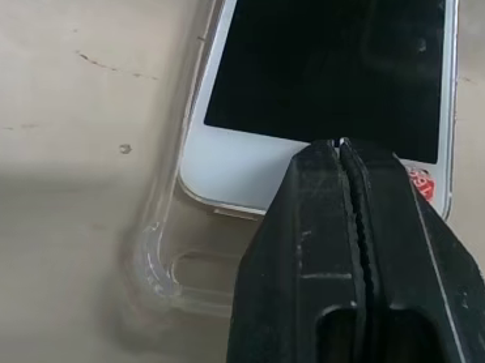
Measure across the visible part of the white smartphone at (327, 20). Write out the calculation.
True size ≈ 5.7 cm
Edge pixels: (220, 16), (455, 26)
Size in the image = √((455 - 220)² + (26 - 16)²) = 235 px
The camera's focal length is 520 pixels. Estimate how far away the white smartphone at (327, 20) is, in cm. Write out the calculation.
Distance = focal length · true size / size in the image = 520 · 5.7 / 235 = 12.6 cm
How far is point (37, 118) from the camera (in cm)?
11.1
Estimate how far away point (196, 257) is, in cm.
10.1
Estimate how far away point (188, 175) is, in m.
0.105
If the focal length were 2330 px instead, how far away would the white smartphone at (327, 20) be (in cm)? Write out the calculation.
Distance = focal length · true size / size in the image = 2330 · 5.7 / 235 = 56.5 cm
